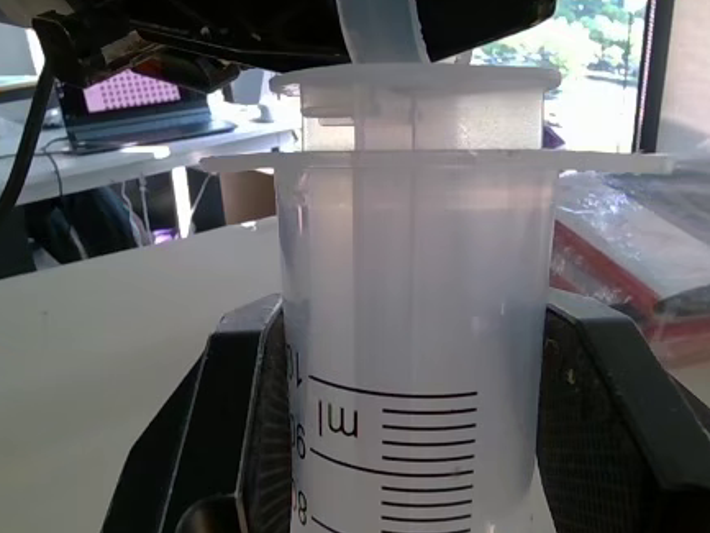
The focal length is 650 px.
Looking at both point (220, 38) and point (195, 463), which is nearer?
point (195, 463)

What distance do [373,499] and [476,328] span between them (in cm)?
2.7

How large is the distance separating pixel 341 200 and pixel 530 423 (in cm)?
3.9

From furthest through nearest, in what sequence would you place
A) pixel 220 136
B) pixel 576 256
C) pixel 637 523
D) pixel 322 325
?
pixel 220 136 > pixel 576 256 > pixel 322 325 > pixel 637 523

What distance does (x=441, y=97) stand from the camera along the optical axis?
7.9 cm

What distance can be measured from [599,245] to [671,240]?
0.140 feet

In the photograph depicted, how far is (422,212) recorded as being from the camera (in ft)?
0.25

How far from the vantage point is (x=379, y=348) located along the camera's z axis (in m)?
0.08

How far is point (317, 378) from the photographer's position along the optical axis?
8.4cm

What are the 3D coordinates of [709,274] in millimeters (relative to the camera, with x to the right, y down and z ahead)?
(194, 5, 361)

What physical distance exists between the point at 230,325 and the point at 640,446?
5.1 centimetres

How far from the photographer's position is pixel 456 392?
0.08 metres

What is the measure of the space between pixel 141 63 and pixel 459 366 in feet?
0.30

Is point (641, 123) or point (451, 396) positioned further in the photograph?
point (641, 123)

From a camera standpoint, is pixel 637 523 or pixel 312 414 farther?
pixel 312 414

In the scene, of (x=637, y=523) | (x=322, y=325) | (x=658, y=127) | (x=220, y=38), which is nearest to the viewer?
(x=637, y=523)

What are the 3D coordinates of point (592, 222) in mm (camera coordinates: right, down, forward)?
(150, -28, 417)

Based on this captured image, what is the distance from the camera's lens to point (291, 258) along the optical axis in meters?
0.09

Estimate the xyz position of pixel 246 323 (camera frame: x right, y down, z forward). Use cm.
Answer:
(-1.5, 0.8, 8.7)

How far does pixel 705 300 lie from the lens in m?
0.35

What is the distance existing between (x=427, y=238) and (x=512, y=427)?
28 millimetres

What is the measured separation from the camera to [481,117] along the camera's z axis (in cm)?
8.0

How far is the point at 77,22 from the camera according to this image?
0.12 meters
